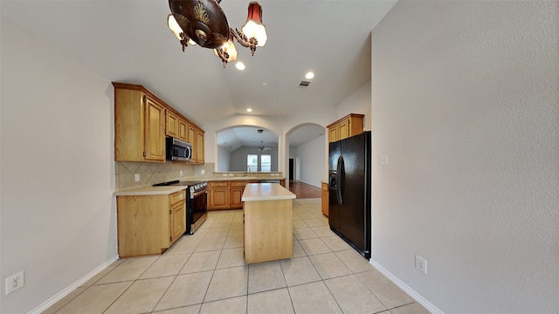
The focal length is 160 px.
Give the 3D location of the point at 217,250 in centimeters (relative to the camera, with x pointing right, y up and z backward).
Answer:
(-89, -133, -233)

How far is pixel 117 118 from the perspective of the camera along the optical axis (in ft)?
7.00

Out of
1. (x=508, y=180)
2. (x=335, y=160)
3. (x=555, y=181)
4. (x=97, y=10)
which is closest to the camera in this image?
(x=555, y=181)

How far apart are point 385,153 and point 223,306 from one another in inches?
85.8

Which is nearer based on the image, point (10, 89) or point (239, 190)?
point (10, 89)

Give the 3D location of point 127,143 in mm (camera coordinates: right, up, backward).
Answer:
(-2013, 180, -2180)

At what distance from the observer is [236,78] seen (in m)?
2.91

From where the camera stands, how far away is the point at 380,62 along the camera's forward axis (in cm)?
193

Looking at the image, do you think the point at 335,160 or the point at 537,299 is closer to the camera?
the point at 537,299

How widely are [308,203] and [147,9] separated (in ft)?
16.1

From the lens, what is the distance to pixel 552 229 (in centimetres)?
83

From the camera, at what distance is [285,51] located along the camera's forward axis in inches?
89.4

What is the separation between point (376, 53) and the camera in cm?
198

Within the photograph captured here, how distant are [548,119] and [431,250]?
1122 millimetres

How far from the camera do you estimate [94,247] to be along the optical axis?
1831mm

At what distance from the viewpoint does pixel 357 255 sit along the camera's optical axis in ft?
7.17

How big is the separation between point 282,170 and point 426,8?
165 inches

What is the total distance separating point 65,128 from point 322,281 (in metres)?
2.96

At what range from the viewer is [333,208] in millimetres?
2941

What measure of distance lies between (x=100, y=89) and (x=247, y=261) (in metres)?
2.69

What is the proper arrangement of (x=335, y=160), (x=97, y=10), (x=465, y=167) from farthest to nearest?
(x=335, y=160)
(x=97, y=10)
(x=465, y=167)

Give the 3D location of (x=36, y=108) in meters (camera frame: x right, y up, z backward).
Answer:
(-2.02, 0.40, -1.36)

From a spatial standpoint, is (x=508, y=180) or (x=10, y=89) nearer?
(x=508, y=180)
